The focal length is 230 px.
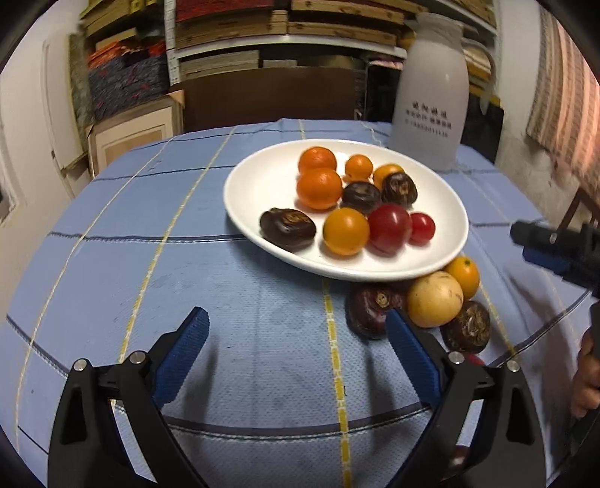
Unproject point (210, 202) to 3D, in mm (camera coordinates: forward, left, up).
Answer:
(260, 103, 54)

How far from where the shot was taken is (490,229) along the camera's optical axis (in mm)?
231

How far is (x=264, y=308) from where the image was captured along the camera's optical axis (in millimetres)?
161

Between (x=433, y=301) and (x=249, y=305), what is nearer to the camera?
(x=433, y=301)

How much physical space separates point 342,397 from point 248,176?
0.764 ft

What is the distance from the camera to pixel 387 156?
0.977 feet

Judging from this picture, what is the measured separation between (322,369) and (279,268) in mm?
89

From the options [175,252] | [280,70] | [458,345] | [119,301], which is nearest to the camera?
[458,345]

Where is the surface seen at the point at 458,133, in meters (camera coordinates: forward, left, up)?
(0.297, -0.286, 0.200)

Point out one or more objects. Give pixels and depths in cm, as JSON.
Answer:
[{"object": "cabinet", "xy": [131, 135], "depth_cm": 84.8}, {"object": "orange tomato", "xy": [346, 231], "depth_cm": 16.6}, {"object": "tall white thermos jug", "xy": [431, 98], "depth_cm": 26.6}, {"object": "white plate", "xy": [263, 180], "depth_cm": 26.4}]

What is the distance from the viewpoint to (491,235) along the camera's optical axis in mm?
221

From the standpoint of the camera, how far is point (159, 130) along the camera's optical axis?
2.845ft

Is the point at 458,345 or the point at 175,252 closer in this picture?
the point at 458,345

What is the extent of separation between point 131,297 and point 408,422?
0.232 m

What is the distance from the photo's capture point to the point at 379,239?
174 mm

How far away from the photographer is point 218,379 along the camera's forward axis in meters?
0.123

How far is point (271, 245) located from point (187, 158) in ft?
1.066

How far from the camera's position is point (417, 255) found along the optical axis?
0.610 ft
